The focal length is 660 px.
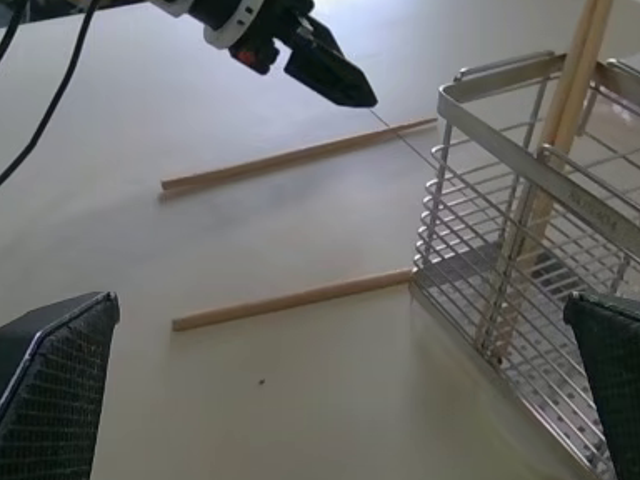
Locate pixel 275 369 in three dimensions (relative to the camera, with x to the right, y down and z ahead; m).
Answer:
(-0.024, 0.070, 0.355)

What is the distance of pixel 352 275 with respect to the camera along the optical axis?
0.41 meters

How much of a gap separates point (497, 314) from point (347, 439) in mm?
101

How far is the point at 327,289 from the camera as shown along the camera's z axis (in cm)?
39.8

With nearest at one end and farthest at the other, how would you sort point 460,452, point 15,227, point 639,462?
point 639,462 → point 460,452 → point 15,227

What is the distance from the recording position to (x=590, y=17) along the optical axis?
322 millimetres

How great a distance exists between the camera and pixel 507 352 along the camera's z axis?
1.192 ft

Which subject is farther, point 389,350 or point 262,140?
point 262,140

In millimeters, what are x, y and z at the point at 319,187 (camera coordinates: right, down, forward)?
(-2, -38, 483)

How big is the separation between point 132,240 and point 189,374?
121 millimetres

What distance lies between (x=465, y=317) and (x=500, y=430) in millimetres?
72

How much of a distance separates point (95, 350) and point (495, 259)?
0.893ft

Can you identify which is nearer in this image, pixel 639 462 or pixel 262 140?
pixel 639 462

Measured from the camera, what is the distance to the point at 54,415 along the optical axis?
0.234 ft

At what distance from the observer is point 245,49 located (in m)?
0.45

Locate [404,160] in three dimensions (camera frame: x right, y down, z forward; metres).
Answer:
(0.062, -0.059, 0.512)

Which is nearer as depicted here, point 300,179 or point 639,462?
point 639,462

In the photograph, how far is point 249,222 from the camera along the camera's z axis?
45.0cm

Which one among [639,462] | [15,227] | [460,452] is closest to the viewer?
[639,462]

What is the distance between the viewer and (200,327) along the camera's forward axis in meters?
0.38

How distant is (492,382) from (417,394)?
0.04m

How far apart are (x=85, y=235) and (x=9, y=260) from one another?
0.05 m

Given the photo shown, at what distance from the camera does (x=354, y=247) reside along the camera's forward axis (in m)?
0.43
